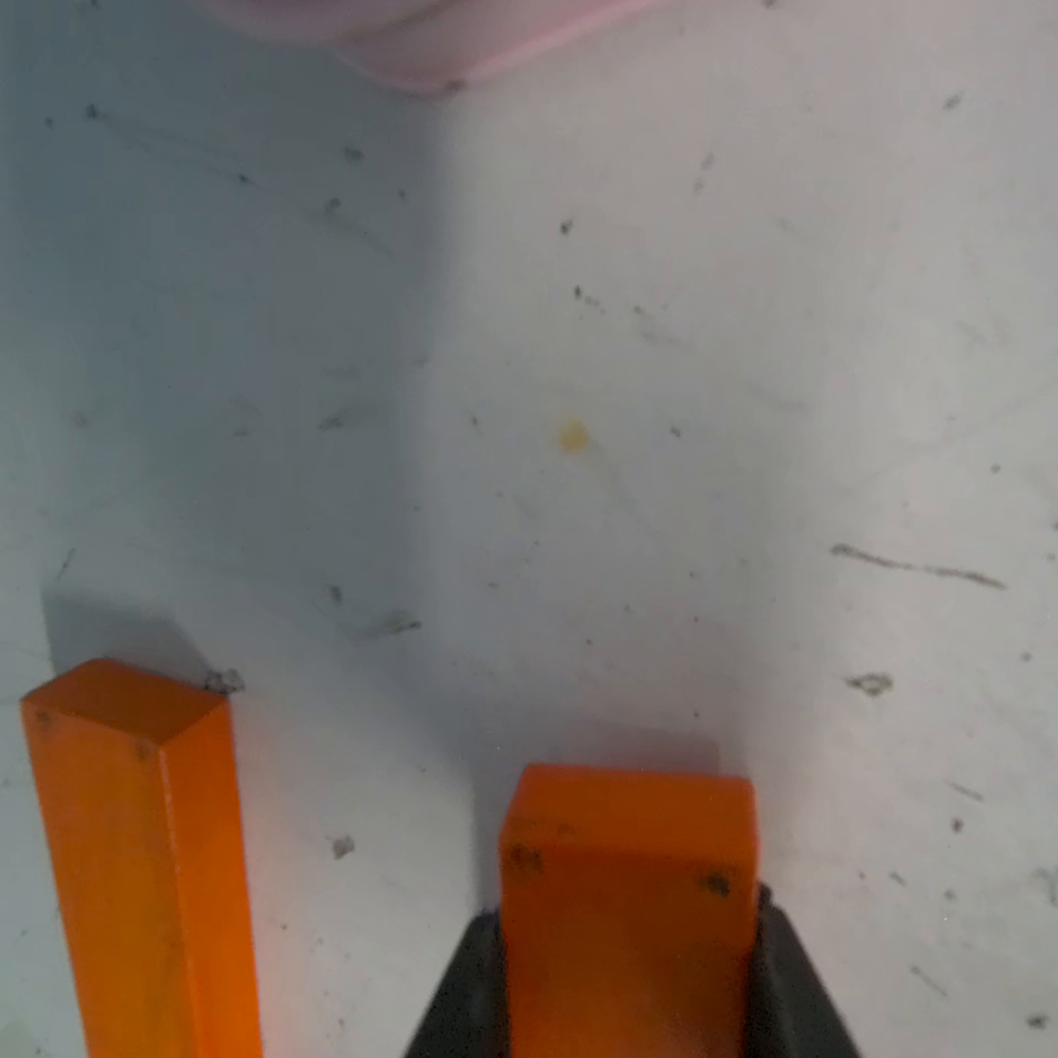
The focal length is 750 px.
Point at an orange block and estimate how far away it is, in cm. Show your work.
Pixel: (627, 852)
Opposite edges: (507, 959), (749, 959)
Apparent size = 749 - 507 = 242 px
True size ≈ 2.7 cm
Distance = focal length * true size / apparent size = 750 * 2.7 / 242 = 8.4 cm
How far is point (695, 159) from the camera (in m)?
0.078
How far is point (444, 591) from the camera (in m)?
0.103
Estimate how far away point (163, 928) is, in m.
0.123
